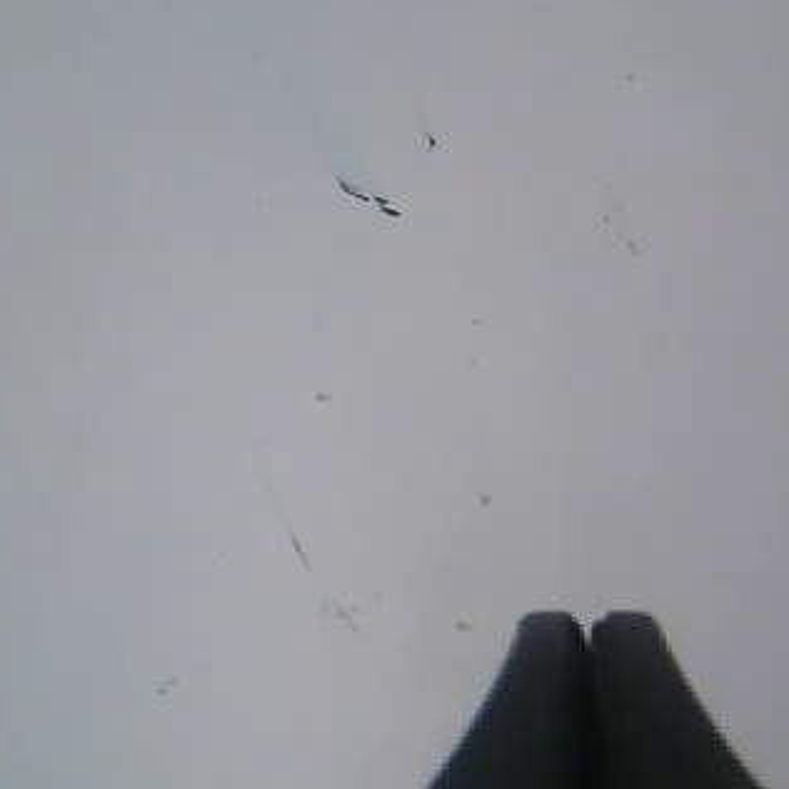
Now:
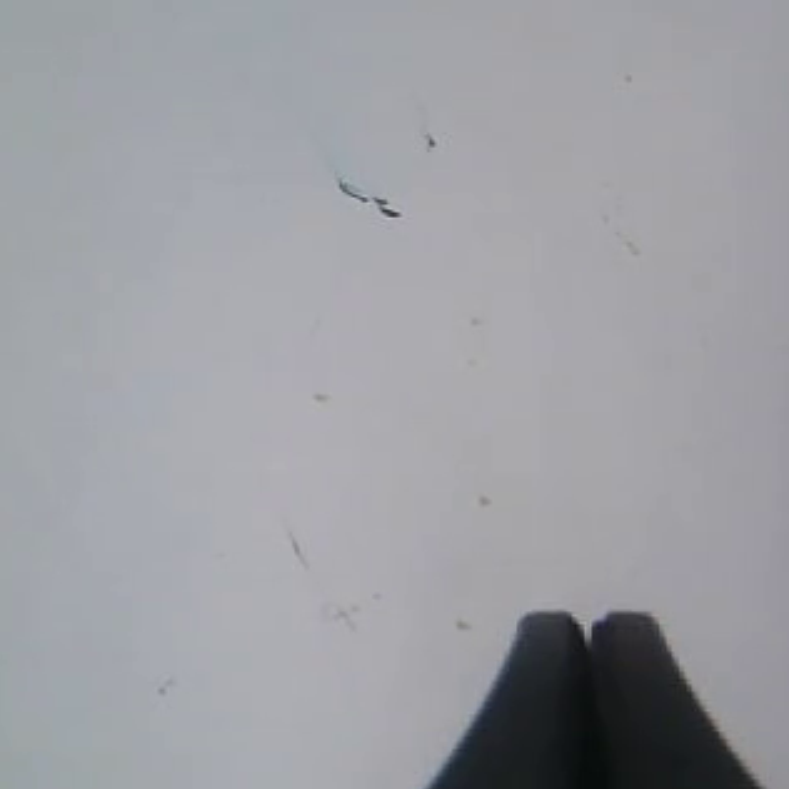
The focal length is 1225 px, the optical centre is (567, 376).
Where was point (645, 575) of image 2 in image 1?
[649, 575]
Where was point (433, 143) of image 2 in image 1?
[434, 142]
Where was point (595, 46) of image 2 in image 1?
[597, 44]
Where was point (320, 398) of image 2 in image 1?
[321, 397]
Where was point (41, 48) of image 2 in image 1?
[41, 48]
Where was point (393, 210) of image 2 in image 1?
[394, 210]
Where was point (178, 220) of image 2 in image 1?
[178, 219]
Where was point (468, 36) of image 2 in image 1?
[470, 35]
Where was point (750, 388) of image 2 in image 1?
[754, 386]
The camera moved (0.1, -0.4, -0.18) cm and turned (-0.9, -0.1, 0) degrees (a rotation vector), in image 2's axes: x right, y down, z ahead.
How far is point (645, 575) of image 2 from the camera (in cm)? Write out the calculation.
Same point in image 1: (649, 575)
Lens distortion: small
Without the rotation = (649, 575) rotated by (0.9, 0.1, 0) degrees = (651, 555)
Disparity in y = 555 − 575 = -20 px
Pixels from centre = 555 − 376 = 179 px
Depth = (focal length × move down − pixels from centre × move ahead) ÷ disparity = (1225 × (-0.4) − 179 × (-0.18)) ÷ (-20) = (-490 − (-32.22)) ÷ (-20) = -457.78 ÷ (-20) = 22.9 cm
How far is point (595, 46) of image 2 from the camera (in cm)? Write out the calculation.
Same point in image 1: (597, 44)
Lens distortion: small
Without the rotation = (597, 44) rotated by (0.9, 0.1, 0) degrees = (599, 23)
Disparity in y = 23 − 46 = -23 px
Pixels from centre = 23 − 376 = -353 px
Depth = (focal length × move down − pixels from centre × move ahead) ÷ disparity = (1225 × (-0.4) − (-353) × (-0.18)) ÷ (-23) = (-490 − 63.54) ÷ (-23) = -553.54 ÷ (-23) = 24.1 cm
